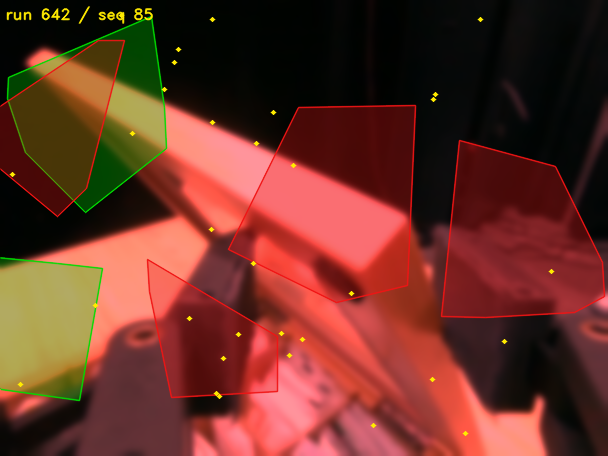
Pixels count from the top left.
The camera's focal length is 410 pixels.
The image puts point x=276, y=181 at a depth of 8.1 cm.
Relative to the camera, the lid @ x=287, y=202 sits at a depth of 7.7 cm.
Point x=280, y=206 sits 7.7 cm from the camera.
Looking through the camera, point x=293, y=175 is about 8.1 cm away.
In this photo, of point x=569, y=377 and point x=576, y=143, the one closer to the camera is point x=569, y=377.
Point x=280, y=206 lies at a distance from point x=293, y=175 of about 0.8 cm.
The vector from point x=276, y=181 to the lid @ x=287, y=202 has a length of 0.7 cm.
